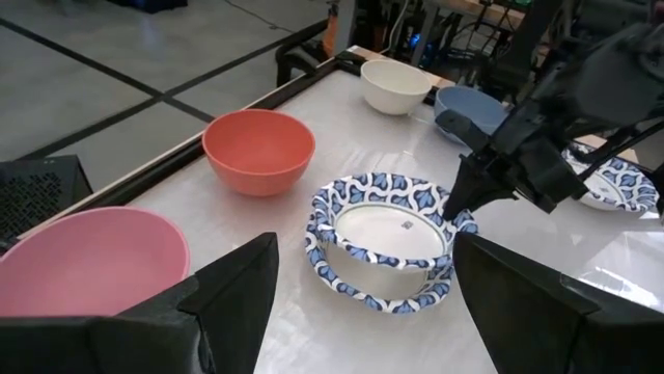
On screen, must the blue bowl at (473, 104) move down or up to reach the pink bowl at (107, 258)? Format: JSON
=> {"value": "down"}
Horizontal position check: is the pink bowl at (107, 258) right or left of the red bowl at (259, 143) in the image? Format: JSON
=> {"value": "left"}
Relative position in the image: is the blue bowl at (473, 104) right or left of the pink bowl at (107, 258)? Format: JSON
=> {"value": "right"}
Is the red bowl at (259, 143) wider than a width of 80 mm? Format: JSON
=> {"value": true}
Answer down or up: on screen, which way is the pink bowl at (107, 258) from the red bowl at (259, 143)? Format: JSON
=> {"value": "down"}
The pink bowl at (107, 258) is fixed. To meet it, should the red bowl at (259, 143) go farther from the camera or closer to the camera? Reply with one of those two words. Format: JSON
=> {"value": "closer"}
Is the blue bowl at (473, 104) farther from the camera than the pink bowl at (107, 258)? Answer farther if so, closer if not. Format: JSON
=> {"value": "farther"}
